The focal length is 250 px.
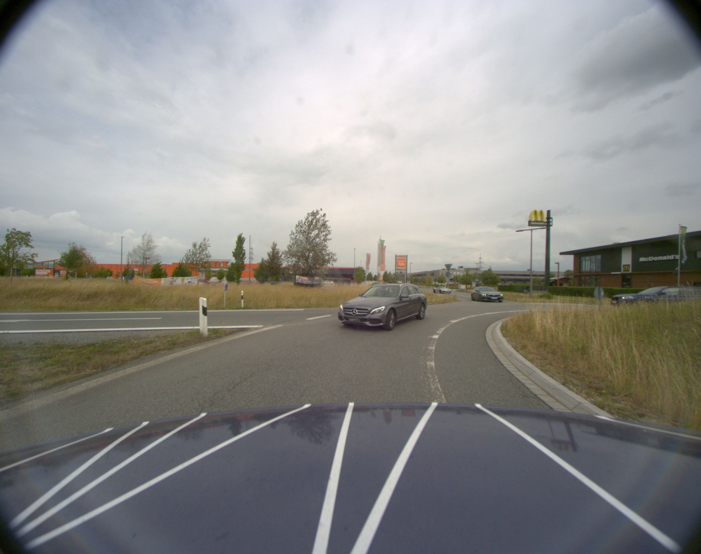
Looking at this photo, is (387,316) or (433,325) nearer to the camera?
(387,316)

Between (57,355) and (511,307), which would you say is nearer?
(57,355)

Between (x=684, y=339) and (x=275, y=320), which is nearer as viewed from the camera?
(x=684, y=339)

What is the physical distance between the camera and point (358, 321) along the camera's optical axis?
740 centimetres

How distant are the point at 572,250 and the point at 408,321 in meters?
65.5

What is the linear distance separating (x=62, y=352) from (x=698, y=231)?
198ft

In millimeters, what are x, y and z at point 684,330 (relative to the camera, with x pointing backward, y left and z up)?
(-5491, -7422, -1120)

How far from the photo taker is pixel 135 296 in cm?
1776

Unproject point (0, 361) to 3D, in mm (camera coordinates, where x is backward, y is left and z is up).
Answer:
(-5104, 7279, -1696)

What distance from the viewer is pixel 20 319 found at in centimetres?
1016

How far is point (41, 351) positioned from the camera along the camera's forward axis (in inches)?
228

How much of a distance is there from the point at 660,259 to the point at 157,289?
221 feet

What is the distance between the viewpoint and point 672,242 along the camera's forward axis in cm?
3754

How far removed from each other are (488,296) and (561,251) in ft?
168

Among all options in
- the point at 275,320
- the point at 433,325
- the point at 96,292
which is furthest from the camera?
the point at 96,292

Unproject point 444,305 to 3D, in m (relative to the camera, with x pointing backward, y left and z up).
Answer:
(-17.97, -6.75, -1.86)

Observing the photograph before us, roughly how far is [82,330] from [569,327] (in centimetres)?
1561

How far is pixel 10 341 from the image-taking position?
6.53 meters

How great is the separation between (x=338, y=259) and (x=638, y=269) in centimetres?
5206

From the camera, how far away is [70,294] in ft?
57.1

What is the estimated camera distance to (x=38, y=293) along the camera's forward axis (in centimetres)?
1765

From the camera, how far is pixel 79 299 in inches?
661

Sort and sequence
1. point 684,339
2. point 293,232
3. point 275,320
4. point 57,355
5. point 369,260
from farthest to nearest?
point 369,260, point 293,232, point 275,320, point 57,355, point 684,339
